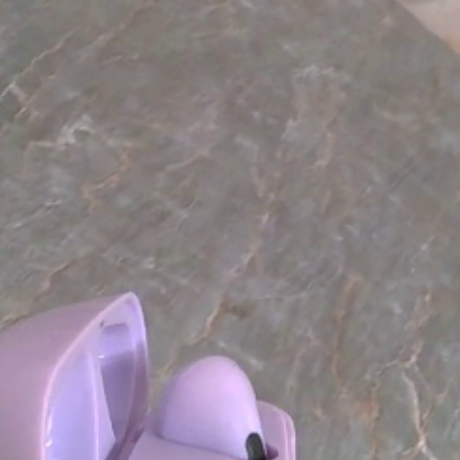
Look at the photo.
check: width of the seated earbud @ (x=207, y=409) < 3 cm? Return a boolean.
True
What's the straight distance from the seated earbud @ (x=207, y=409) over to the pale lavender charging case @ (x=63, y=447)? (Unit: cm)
2
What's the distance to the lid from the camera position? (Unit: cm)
7
